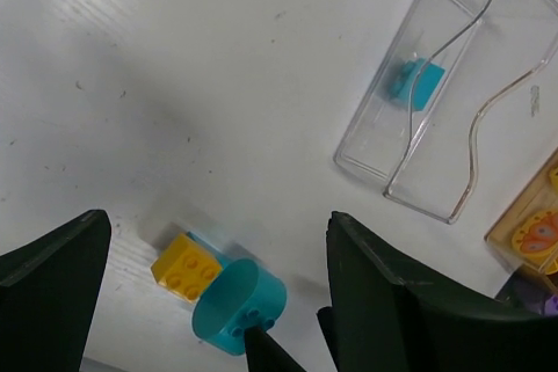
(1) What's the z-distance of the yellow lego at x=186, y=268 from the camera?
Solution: Approx. 28.4 cm
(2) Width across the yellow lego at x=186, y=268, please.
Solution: Approx. 3.5 cm
